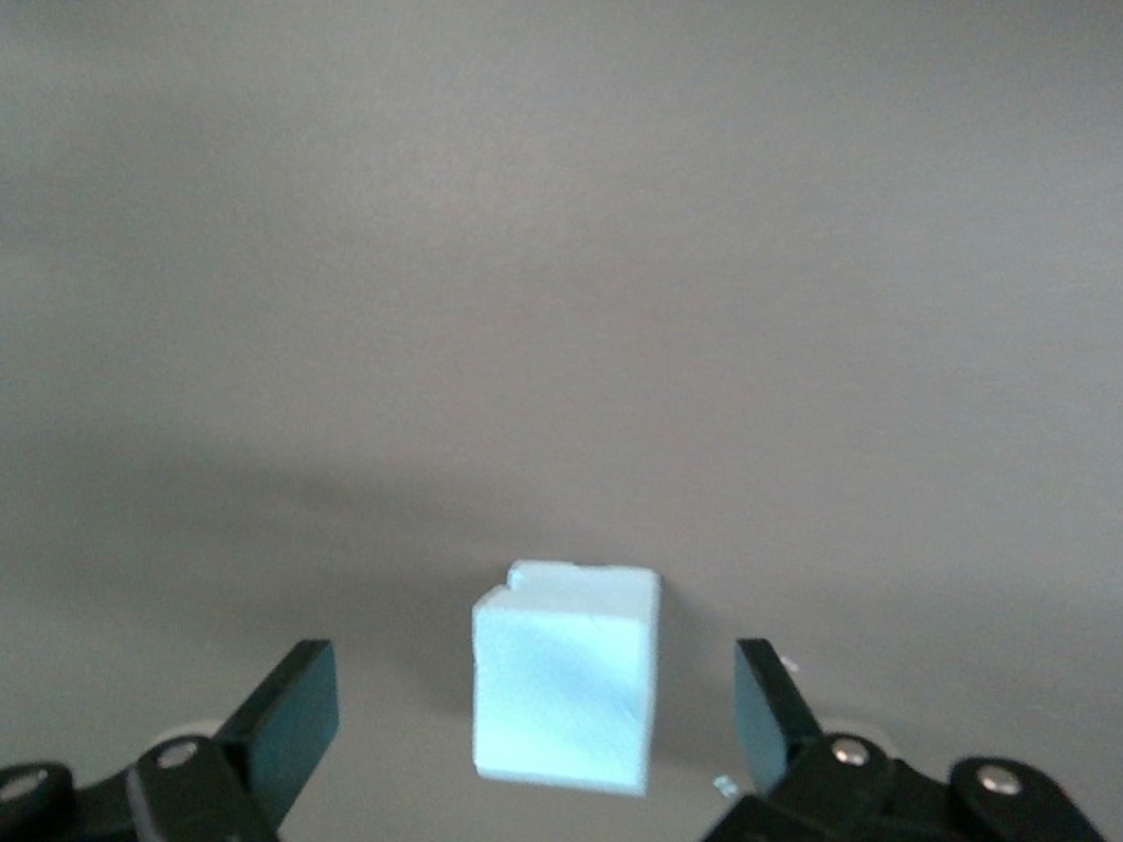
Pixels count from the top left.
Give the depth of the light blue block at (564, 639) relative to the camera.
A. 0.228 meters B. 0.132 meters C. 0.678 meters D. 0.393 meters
A. 0.228 meters
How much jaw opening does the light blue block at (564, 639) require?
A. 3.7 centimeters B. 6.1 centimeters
B. 6.1 centimeters
